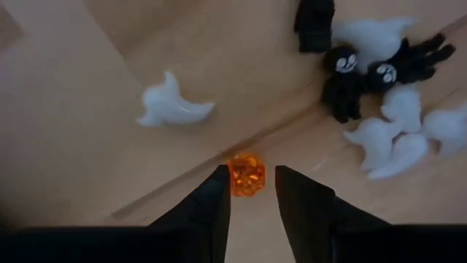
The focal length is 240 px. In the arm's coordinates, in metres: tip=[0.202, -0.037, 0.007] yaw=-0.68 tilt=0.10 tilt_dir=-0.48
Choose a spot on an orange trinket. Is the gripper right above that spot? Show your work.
Orange trinket: pixel (247, 174)
Going straight down, the gripper lands at: (252, 163)
Offset right in the picture ≈ -0.003 m
Offset up in the picture ≈ -0.005 m
Picture right, in the arm's axes = (cos(yaw), sin(yaw)) = (cos(-0.68), sin(-0.68)) = (0.778, -0.629)
Picture up, in the arm's axes = (-sin(yaw), cos(yaw)) = (0.629, 0.778)
Move = offset right × picture right + offset up × picture up = -0.003 × (0.778, -0.629) + (-0.005) × (0.629, 0.778) = (-0.005, -0.002) m
Target = tip + move = (0.202, -0.037) + (-0.005, -0.002) = (0.197, -0.039) m
Distance to move = √((-0.005)² + (-0.002)²) = 0.005 m
Lined up (within 0.02 m)? 0.005 < 0.02, so yes
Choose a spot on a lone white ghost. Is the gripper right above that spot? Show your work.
Lone white ghost: pixel (173, 107)
Going straight down, the gripper lands at: (252, 163)
Offset right in the picture ≈ -0.038 m
Offset up in the picture ≈ 0.030 m
Picture right, in the arm's axes = (cos(yaw), sin(yaw)) = (cos(-0.68), sin(-0.68)) = (0.778, -0.629)
Picture up, in the arm's axes = (-sin(yaw), cos(yaw)) = (0.629, 0.778)
Move = offset right × picture right + offset up × picture up = -0.038 × (0.778, -0.629) + 0.030 × (0.629, 0.778) = (-0.011, 0.047) m
Target = tip + move = (0.202, -0.037) + (-0.011, 0.047) = (0.191, 0.010) m
Distance to move = √((-0.011)² + 0.047²) = 0.048 m
Lined up (within 0.02 m)? 0.048 ≥ 0.02, so no
